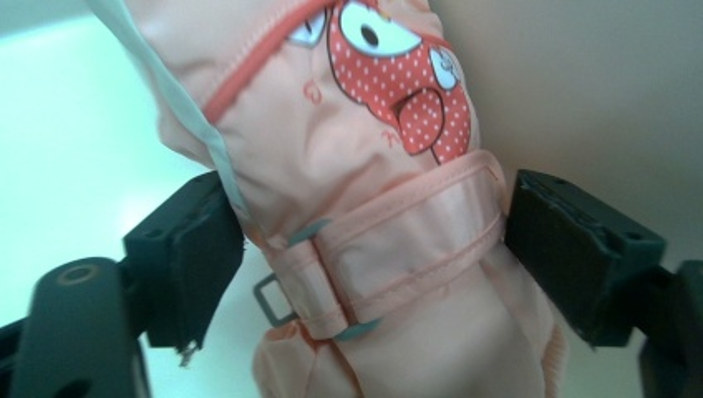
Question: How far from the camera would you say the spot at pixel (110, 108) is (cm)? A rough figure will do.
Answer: 16

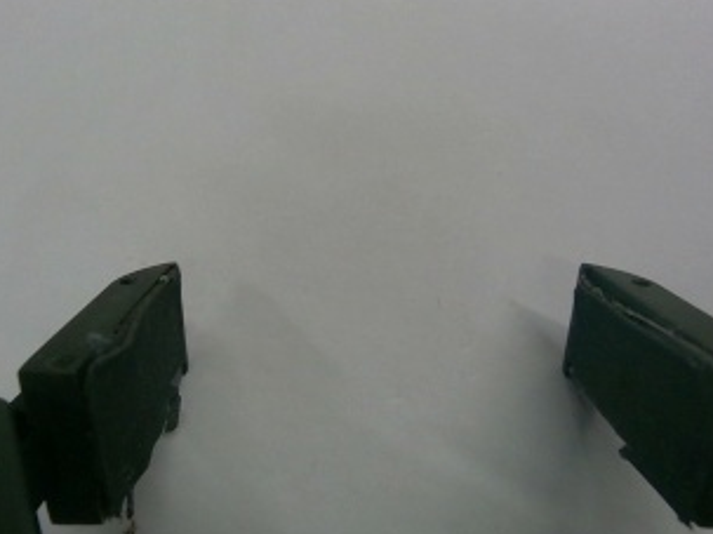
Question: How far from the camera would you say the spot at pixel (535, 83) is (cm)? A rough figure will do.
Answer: 15

